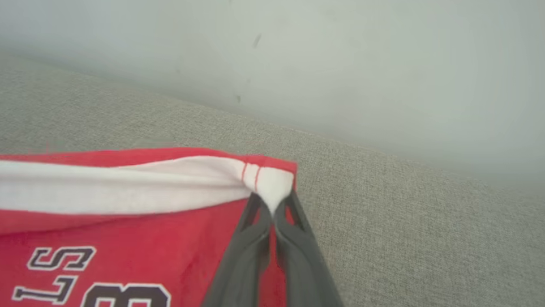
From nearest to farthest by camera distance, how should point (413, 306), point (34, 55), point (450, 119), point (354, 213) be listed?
point (413, 306) < point (354, 213) < point (450, 119) < point (34, 55)

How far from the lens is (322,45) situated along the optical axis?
294 millimetres

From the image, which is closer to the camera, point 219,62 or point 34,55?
point 219,62

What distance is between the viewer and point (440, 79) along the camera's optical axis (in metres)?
0.274

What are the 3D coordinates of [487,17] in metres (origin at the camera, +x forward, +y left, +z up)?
(0.230, -0.179, 0.113)

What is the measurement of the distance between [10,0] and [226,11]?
0.332 meters

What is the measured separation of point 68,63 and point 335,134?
1.365 feet

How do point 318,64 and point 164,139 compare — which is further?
point 318,64

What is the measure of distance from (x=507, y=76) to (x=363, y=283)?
0.820 feet

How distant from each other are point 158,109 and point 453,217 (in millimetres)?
239

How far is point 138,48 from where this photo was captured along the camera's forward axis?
37.7 centimetres

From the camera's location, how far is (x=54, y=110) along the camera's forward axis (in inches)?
9.28

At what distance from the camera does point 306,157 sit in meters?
0.205

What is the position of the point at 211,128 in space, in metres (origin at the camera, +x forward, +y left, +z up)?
(0.228, 0.049, 0.020)

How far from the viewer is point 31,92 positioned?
25.5cm

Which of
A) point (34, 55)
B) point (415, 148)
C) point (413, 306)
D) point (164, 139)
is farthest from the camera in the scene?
point (34, 55)

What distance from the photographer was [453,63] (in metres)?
0.261

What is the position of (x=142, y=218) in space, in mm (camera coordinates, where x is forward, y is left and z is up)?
(143, 68, -34)

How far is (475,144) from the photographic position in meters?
0.304

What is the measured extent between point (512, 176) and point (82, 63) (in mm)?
604

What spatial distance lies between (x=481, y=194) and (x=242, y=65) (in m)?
0.275

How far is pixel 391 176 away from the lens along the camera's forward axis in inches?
7.59

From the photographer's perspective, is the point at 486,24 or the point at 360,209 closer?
the point at 360,209
